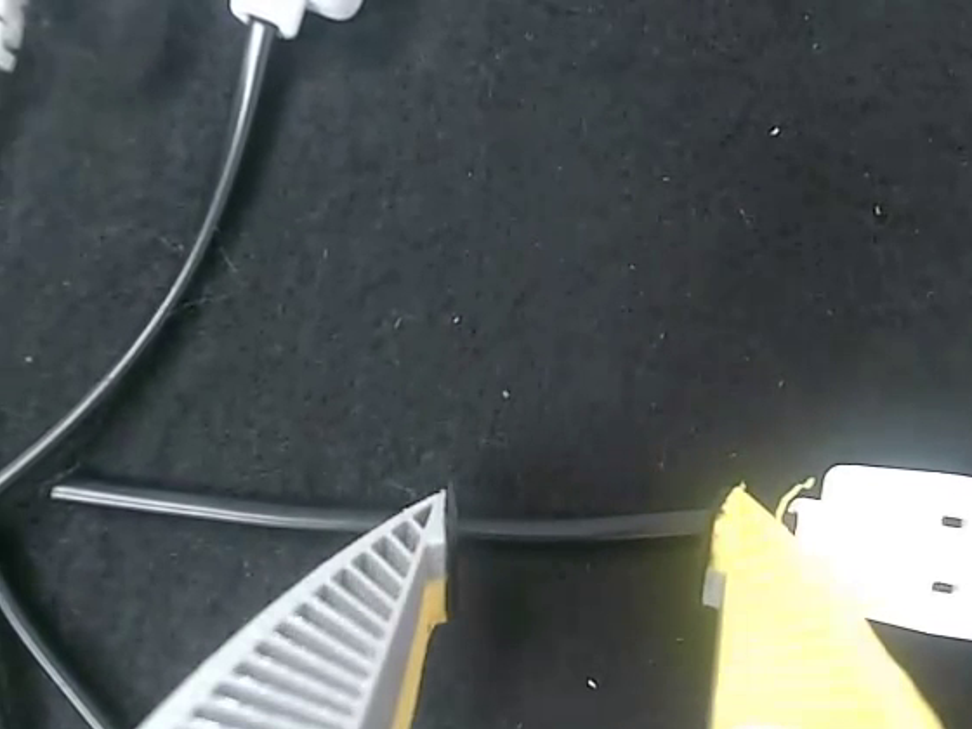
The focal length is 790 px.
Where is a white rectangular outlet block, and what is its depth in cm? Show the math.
Location: (958, 556)
Opposite edges: (933, 632), (958, 476)
Span in pixels = √((958 - 933)² + (632 - 476)²) = 158 px
True span ≈ 2.9 cm
Depth = focal length · true span / span in pixels = 790 · 2.9 / 158 = 14.5 cm
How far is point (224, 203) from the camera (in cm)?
14.5
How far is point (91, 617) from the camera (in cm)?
13.6
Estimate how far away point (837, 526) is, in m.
0.148
